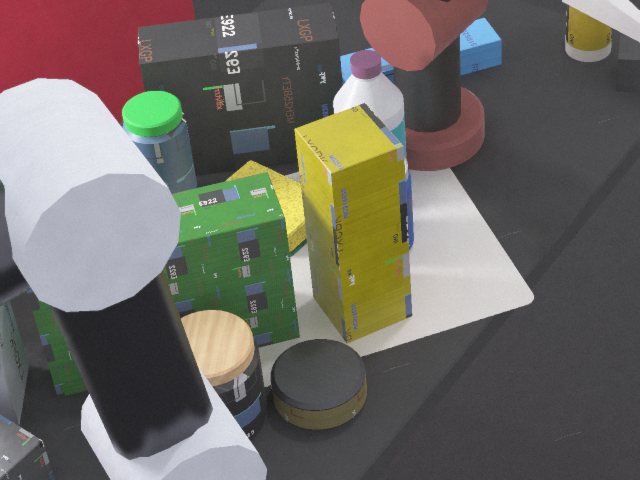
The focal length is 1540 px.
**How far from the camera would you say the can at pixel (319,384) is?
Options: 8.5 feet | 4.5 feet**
4.5 feet

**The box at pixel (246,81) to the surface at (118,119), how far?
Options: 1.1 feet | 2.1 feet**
2.1 feet

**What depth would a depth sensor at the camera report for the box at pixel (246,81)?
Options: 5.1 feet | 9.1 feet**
5.1 feet

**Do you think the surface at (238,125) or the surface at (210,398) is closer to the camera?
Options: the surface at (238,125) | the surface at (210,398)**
the surface at (210,398)

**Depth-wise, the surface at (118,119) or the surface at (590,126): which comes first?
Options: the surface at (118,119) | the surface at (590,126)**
the surface at (590,126)

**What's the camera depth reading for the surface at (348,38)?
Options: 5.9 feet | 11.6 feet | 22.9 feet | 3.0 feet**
5.9 feet

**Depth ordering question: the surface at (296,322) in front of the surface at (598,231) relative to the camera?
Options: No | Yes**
Yes

